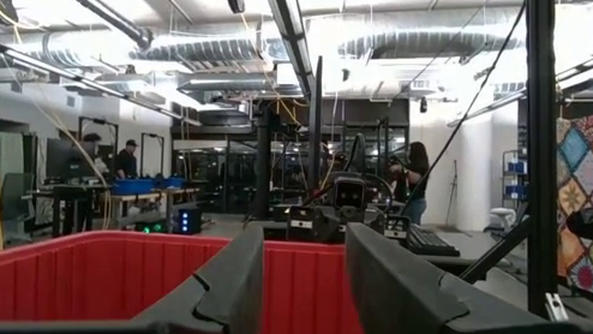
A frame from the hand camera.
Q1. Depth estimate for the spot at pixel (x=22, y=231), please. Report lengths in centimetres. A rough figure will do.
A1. 496 centimetres.

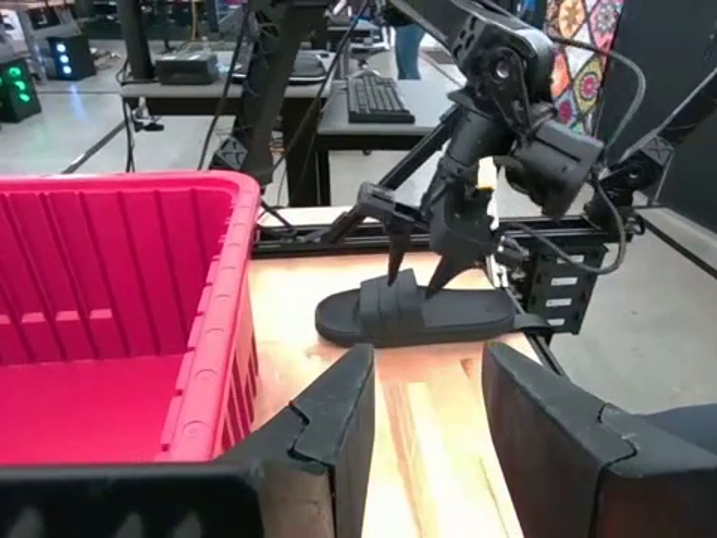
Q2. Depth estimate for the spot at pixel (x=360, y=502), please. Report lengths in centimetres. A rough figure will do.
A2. 8 centimetres.

